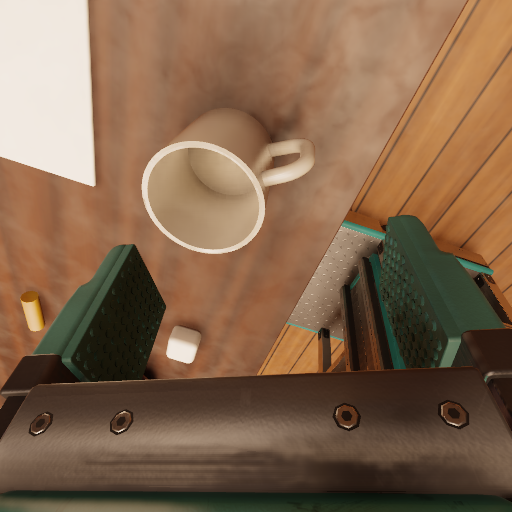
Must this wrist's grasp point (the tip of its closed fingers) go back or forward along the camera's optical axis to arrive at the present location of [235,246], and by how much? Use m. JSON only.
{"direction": "forward", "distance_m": 0.112}

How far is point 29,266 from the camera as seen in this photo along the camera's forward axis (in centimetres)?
43.5

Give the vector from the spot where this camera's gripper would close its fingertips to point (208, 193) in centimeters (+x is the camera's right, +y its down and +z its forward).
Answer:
(-4.8, -6.5, 17.6)

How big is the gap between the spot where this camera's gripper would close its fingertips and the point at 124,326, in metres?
0.056

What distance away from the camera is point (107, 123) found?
0.968 feet

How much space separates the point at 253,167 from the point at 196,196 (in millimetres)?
99

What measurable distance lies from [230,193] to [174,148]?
0.383 ft

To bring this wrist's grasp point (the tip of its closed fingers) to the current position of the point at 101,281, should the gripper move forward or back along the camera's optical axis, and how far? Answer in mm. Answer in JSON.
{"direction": "back", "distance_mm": 22}

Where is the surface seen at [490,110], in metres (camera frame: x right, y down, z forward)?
(0.660, -0.410, 0.901)

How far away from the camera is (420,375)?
0.061 m

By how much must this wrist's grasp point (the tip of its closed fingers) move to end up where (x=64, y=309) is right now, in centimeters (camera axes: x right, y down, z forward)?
(-6.3, 1.2, -3.0)

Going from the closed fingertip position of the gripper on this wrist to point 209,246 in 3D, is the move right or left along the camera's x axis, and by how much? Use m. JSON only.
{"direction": "left", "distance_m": 0.039}

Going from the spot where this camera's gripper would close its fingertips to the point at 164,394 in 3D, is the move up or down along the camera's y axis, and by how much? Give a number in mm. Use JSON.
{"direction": "down", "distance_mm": 24}

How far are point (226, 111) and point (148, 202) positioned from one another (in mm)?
98

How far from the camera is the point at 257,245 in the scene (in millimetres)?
357

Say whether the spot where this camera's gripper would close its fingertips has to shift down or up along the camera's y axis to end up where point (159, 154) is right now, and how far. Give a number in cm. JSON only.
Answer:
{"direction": "up", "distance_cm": 7.0}

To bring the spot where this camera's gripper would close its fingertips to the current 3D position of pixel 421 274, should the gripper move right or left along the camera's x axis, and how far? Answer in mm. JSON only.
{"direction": "right", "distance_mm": 44}

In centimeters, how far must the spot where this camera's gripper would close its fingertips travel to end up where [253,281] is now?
26.2

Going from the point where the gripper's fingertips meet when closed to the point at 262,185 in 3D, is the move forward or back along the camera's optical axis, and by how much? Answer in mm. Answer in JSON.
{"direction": "forward", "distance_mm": 84}

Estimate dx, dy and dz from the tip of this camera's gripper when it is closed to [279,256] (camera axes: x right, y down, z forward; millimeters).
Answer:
(24, -4, 231)
